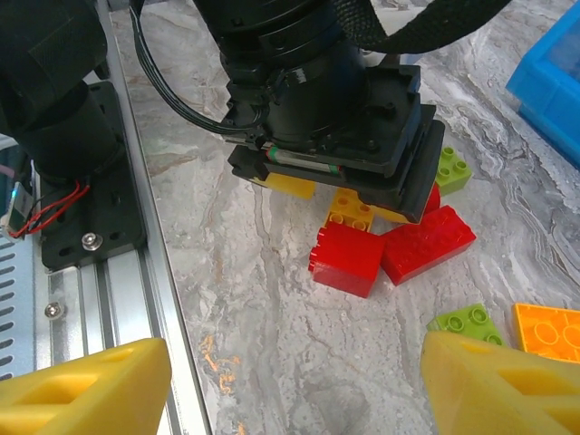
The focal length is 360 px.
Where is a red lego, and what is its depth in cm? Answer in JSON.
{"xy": [345, 258], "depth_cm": 22.0}
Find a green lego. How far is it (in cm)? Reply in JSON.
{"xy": [472, 322], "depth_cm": 20.9}
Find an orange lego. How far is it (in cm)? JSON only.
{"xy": [548, 331], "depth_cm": 20.5}
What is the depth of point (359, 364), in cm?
21.5
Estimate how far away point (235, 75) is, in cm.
14.0
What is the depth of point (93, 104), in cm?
26.3
